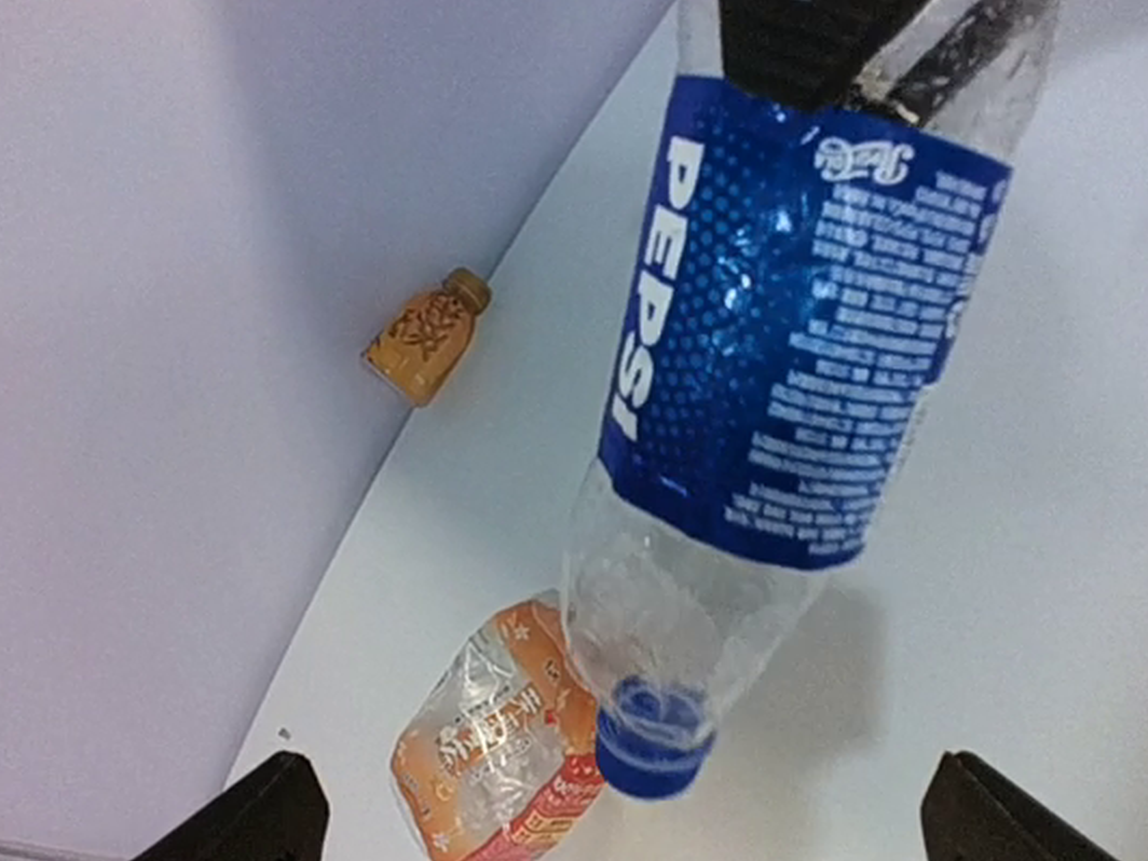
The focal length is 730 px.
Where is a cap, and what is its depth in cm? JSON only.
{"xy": [460, 281], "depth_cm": 60.0}
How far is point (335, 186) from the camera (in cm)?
53.1
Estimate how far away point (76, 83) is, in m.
0.37
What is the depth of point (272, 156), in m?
0.49
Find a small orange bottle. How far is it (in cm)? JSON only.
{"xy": [421, 346], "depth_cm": 57.0}
